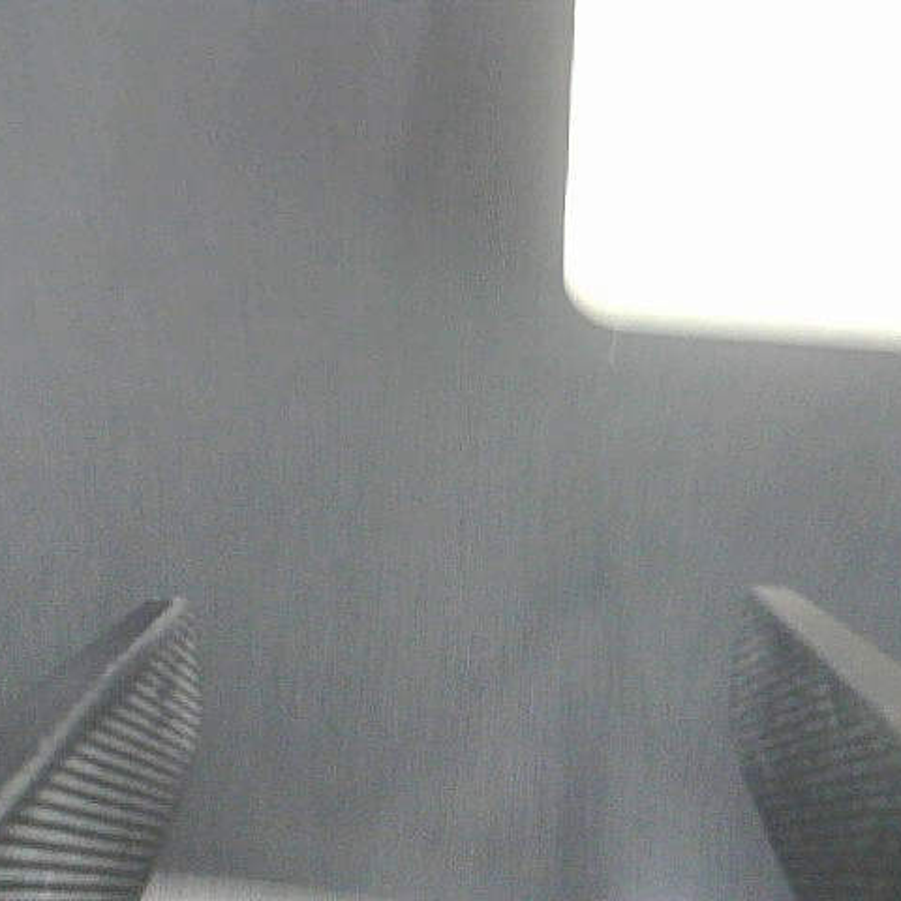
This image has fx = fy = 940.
Operator: Left or right of the claw is the white basket at pixel (796, 169)?
Robot: right
Operator: What is the forward (approach-axis) distance from the jaw tips to the white basket at pixel (796, 169) in centimetres? Number only.
Robot: 25.3
Operator: From what the wrist cam shows, up or down to be dead-on the white basket at pixel (796, 169)?
Robot: up
